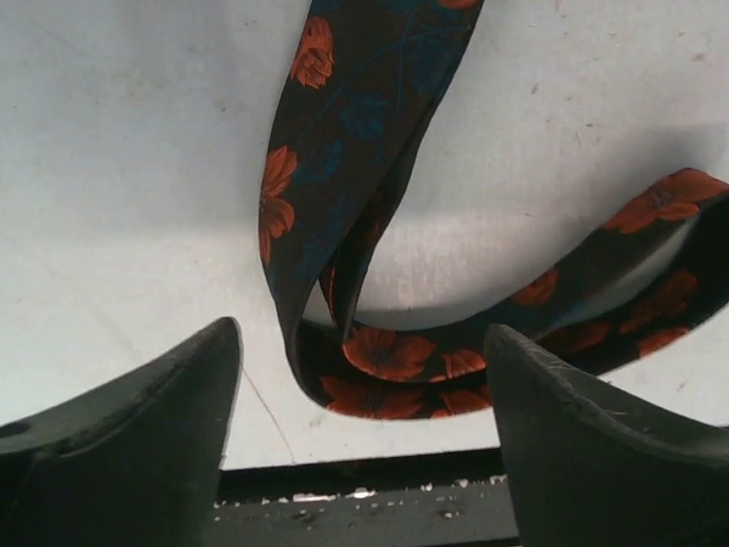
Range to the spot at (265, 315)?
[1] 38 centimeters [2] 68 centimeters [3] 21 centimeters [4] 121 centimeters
3

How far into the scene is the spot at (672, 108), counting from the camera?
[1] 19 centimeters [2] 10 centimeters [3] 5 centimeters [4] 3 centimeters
1

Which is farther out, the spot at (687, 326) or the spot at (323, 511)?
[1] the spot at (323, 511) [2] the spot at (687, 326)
1

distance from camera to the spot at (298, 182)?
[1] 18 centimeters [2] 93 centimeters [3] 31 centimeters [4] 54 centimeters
1

